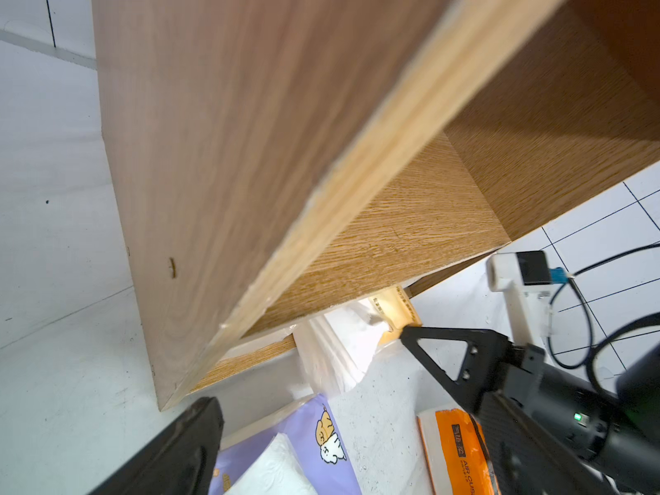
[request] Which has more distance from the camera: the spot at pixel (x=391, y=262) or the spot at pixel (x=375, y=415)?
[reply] spot at pixel (x=375, y=415)
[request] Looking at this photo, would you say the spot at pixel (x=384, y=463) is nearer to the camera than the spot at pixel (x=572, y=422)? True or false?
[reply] false
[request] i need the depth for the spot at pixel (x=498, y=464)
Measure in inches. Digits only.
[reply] 3.1
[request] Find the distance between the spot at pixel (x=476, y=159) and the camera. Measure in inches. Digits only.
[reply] 12.4
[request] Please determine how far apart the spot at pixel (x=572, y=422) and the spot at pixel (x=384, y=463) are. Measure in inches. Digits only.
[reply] 7.1
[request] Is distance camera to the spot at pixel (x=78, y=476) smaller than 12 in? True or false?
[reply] true
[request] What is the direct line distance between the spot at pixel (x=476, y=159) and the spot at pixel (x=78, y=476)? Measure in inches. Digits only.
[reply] 16.6
